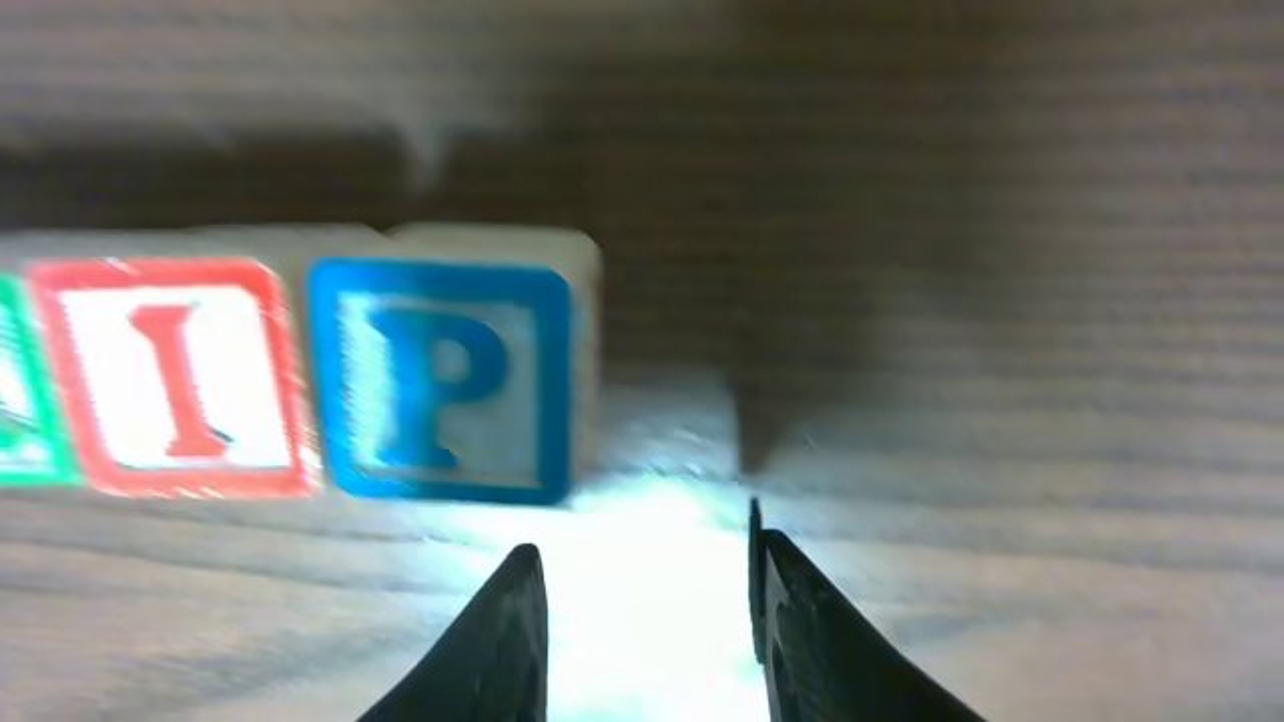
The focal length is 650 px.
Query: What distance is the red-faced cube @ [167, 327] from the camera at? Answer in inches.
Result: ~2.9 in
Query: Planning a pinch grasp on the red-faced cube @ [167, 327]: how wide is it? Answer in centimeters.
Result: ~2.9 cm
